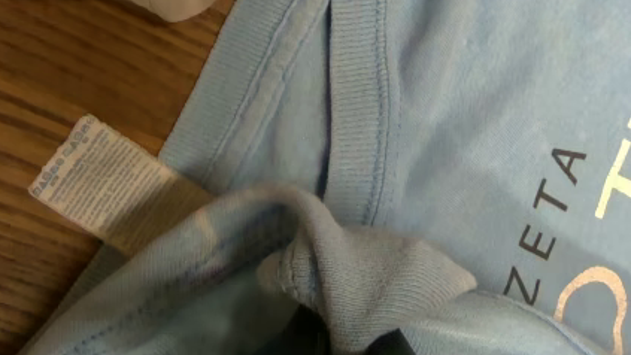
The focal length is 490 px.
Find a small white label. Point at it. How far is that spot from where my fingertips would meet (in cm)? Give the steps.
Where the fingertips would meet: at (342, 320), depth ≈ 9.5 cm
Small white label: at (103, 184), depth ≈ 13.5 cm
Ahead = object depth - fingertip depth = 13.5 - 9.5 = 4.0 cm
Right of the fingertips ≈ -6.7 cm
Down from the fingertips ≈ -2.4 cm
Total distance = √(ahead² + right² + down²) = √(4.0² + (-6.7)² + (-2.4)²) = 8.2 cm
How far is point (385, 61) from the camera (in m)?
0.15
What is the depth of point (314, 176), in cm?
14.8
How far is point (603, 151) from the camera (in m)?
0.18
